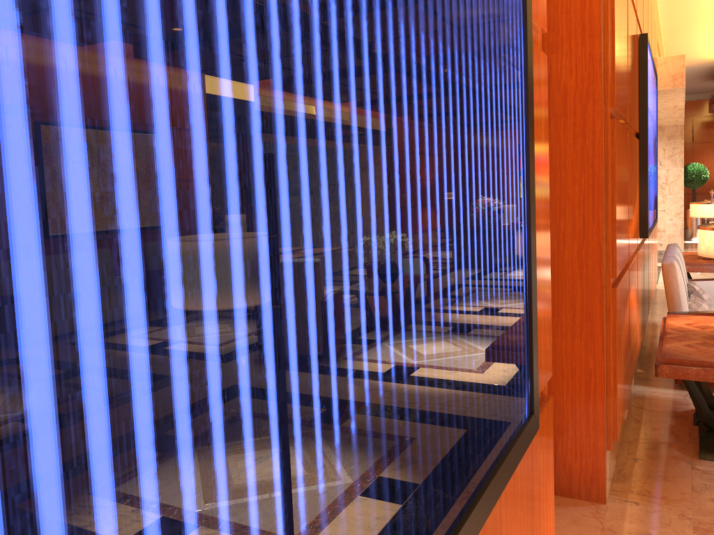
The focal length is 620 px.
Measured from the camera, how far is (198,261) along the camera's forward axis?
1.05 feet

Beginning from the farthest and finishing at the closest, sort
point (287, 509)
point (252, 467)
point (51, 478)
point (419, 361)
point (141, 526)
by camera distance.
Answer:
point (419, 361) > point (287, 509) > point (252, 467) > point (141, 526) > point (51, 478)

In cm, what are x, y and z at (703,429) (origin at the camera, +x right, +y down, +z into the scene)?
(200, 108, 357)

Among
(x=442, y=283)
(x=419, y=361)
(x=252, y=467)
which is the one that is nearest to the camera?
(x=252, y=467)

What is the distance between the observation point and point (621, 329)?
3.17 metres

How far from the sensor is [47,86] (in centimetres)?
24

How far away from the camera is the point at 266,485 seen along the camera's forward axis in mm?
372

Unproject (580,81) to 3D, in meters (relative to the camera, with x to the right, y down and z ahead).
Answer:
(1.03, -0.74, 2.85)

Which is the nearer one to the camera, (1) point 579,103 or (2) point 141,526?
(2) point 141,526

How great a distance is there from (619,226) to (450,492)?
106 inches

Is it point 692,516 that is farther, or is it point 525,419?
point 692,516

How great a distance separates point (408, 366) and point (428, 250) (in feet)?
0.38

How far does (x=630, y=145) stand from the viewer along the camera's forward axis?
3.71 m

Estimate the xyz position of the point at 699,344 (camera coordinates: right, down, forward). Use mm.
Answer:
(1944, 578, 3511)

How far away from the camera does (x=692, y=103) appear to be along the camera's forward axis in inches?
762

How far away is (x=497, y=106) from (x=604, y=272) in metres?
2.29

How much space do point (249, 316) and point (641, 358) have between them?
18.8ft

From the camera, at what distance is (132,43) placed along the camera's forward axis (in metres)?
0.28

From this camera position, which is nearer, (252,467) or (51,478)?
(51,478)

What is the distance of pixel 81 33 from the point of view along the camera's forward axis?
257 millimetres

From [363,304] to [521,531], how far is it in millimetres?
927

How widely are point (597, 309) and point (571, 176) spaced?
0.64 meters

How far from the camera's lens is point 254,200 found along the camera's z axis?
36cm
